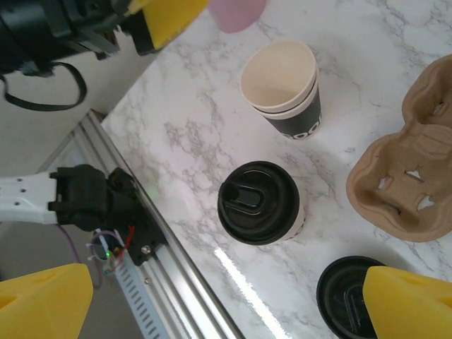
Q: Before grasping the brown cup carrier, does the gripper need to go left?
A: no
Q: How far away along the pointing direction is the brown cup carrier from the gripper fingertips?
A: That'd be 0.222 meters.
